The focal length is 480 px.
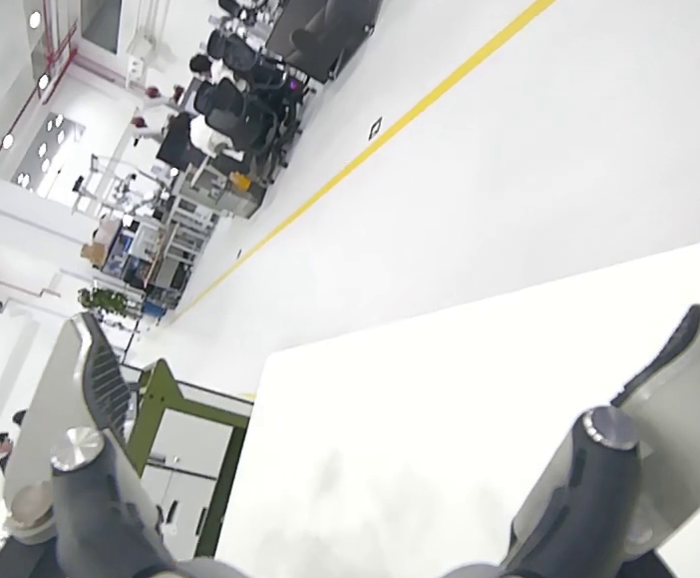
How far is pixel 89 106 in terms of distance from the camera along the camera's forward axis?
5773 millimetres

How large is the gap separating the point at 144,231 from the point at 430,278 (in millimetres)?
3630

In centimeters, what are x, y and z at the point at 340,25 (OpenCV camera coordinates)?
(-5.6, -148.6, 260.1)

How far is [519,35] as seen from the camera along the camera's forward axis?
1666 mm

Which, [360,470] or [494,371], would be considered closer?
[494,371]

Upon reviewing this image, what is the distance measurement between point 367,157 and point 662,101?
1.579m

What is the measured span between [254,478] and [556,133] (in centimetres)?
121.9

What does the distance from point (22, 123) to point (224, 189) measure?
391.5cm

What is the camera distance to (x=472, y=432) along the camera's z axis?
391 mm

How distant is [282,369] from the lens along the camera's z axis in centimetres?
80.2

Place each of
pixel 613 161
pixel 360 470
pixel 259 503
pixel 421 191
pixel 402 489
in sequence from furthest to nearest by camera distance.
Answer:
pixel 421 191
pixel 613 161
pixel 259 503
pixel 360 470
pixel 402 489

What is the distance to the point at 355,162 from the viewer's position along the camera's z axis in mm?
2536

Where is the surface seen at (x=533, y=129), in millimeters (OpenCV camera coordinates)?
(573, -500, 1429)

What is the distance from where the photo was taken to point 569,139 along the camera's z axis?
1.280 metres

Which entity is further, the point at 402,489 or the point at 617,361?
the point at 402,489

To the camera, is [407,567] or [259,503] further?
[259,503]

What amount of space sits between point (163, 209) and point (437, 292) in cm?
353.5

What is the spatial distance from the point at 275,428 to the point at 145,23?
5.896 metres

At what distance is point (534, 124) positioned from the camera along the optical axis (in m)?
1.431

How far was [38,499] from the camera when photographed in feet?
0.270

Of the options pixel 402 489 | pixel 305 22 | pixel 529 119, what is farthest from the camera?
pixel 305 22

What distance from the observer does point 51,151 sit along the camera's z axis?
565.6 cm

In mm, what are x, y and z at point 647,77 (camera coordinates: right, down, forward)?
(749, -534, 1113)
